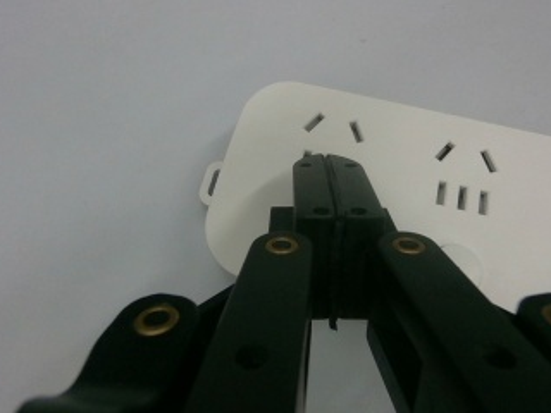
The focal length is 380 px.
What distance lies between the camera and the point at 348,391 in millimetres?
121

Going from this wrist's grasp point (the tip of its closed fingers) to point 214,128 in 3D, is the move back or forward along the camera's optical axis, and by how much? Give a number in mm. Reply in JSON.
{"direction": "forward", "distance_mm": 49}

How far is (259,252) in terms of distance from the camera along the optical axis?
74 mm

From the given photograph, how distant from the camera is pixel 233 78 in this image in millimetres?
165

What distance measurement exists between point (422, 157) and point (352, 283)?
55mm

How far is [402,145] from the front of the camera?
0.378 feet

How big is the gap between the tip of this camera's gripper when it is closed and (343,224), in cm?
3.0

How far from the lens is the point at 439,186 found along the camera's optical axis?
0.371ft

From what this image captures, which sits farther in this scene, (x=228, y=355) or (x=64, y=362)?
(x=64, y=362)

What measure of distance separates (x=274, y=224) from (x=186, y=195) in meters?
0.065

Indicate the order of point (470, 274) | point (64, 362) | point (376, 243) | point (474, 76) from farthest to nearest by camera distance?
1. point (474, 76)
2. point (64, 362)
3. point (470, 274)
4. point (376, 243)

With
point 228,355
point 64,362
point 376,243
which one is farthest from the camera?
point 64,362

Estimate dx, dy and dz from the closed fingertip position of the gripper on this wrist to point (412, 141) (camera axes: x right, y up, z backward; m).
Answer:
(0.032, 0.016, -0.008)

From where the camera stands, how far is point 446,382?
1.93 inches

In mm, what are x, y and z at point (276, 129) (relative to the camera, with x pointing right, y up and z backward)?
(0, 24, -119)

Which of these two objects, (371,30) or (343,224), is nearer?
(343,224)

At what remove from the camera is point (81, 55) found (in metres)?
0.173

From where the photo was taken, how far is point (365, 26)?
17.1cm

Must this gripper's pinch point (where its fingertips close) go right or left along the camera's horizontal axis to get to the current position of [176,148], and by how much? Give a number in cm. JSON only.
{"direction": "left", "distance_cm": 5.1}

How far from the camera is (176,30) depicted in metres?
0.175

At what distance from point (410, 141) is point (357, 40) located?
7.7 centimetres

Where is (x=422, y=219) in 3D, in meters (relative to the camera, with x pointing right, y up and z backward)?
(0.043, -0.004, -0.108)

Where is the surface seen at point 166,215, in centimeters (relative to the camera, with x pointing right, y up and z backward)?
(-4.1, -0.4, -14.4)

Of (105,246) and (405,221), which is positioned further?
(105,246)

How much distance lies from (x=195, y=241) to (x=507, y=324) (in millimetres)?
108

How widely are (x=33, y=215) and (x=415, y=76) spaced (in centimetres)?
16.5
